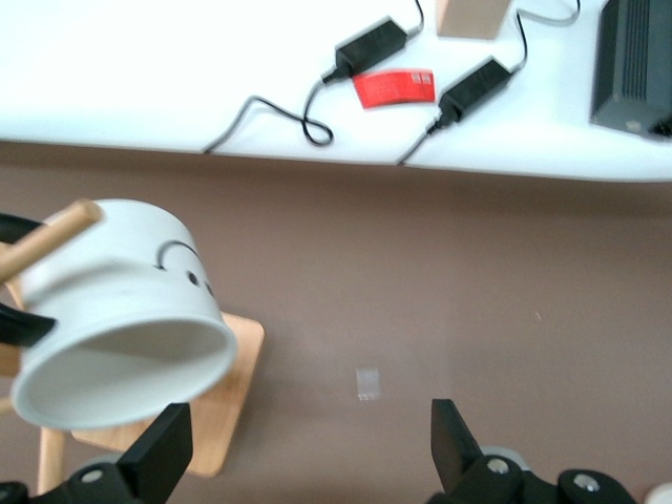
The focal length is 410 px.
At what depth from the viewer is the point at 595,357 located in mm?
467

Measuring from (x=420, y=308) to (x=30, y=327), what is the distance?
392 millimetres

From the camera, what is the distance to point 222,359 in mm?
229

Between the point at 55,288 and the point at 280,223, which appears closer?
the point at 55,288

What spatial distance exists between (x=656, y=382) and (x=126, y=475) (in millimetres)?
551

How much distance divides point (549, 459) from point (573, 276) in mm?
216

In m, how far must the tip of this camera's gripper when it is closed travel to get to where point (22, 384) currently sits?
0.123

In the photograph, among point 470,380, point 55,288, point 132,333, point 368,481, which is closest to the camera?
point 55,288

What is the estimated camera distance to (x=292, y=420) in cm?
43.3

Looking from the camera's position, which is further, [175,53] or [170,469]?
[175,53]

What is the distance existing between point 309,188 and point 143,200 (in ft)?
0.712

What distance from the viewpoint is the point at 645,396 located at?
452 mm

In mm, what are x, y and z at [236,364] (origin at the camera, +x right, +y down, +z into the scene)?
(-113, 119, 447)

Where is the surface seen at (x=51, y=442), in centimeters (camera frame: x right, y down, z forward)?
(-14.6, 9.5, 20.5)

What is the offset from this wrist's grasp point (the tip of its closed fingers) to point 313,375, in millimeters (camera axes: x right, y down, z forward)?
(-18, 70, 287)

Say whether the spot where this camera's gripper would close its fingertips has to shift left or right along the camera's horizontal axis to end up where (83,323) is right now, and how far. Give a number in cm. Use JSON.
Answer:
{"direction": "left", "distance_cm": 9.4}

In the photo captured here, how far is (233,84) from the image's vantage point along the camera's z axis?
613mm

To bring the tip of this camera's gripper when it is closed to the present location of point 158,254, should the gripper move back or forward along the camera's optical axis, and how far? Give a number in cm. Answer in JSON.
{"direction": "forward", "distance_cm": 3.5}

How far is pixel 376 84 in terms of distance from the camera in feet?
1.979

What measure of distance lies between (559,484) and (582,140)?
0.625 meters

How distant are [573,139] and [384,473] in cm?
52.9

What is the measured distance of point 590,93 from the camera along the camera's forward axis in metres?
0.628

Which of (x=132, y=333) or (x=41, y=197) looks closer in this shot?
(x=132, y=333)

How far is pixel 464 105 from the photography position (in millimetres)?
574

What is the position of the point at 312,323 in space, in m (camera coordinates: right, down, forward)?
(-0.031, 0.078, 0.473)

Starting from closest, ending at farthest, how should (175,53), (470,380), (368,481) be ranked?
(368,481), (470,380), (175,53)

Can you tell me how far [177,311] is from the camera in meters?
0.180
